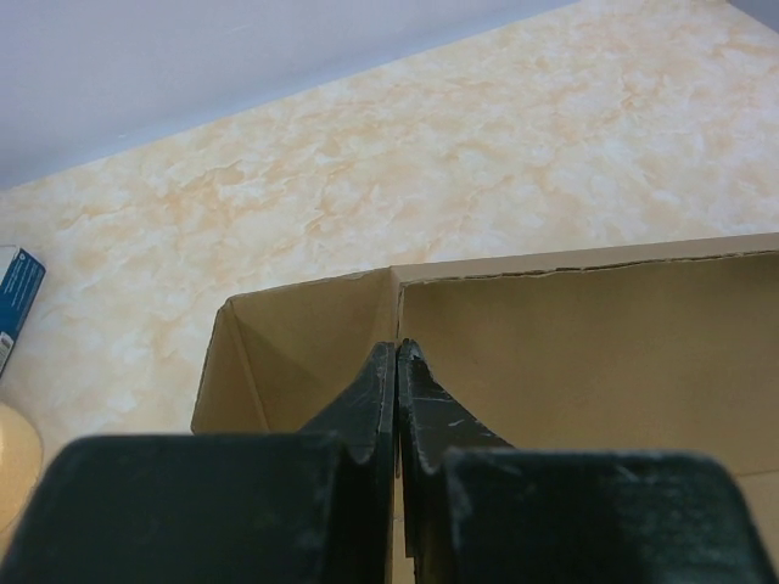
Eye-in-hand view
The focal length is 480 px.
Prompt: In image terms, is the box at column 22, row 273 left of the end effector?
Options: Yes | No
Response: Yes

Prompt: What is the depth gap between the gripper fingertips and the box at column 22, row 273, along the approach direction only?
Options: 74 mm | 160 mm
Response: 160 mm

